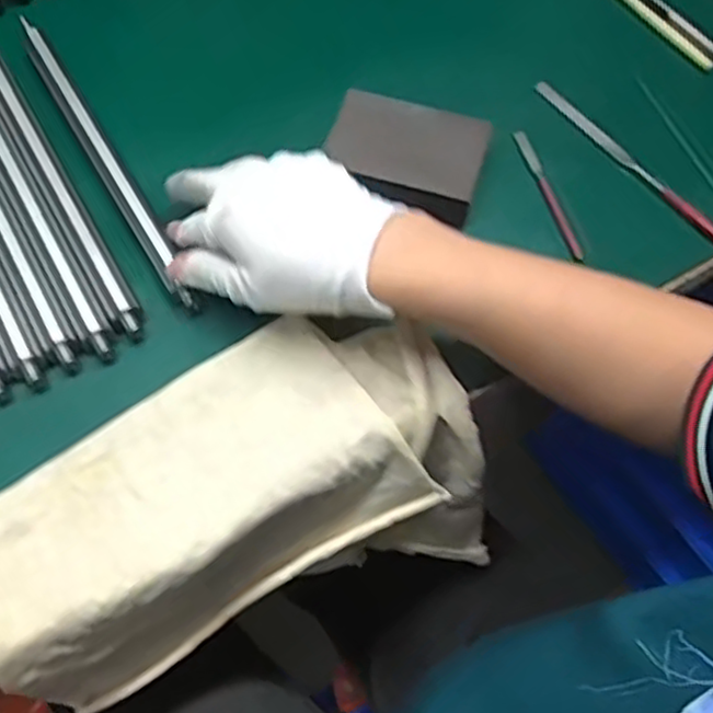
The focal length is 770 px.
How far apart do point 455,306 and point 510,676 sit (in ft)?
0.56

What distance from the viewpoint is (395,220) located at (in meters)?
0.38

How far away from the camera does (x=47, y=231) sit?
461mm

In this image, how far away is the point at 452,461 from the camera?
450mm

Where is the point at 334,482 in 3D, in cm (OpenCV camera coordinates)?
(-1.3, 6.8, 40.5)

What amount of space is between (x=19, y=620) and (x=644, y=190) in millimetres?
451

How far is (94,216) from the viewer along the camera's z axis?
0.47m

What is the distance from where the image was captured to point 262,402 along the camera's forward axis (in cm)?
41.8

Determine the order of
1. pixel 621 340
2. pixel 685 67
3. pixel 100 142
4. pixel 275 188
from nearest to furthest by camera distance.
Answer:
pixel 621 340 → pixel 275 188 → pixel 100 142 → pixel 685 67

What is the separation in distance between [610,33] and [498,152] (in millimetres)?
170

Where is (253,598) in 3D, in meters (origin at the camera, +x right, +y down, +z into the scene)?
(-0.061, 0.142, 0.437)

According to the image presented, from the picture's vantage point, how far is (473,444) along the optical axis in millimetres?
435

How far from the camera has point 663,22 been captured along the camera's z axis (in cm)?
59.0

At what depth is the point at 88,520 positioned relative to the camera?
37.8 centimetres

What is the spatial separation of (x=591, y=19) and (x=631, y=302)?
13.67 inches

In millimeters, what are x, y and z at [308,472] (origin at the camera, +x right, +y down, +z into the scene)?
(-26, 62, 399)

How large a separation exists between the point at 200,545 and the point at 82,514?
0.06 meters

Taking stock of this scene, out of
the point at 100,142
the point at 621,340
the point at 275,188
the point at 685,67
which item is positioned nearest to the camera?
the point at 621,340

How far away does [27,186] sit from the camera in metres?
0.48

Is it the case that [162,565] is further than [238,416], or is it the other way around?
[238,416]

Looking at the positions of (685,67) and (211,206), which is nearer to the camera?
(211,206)

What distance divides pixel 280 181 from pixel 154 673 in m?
0.29

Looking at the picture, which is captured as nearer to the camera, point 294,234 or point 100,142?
point 294,234
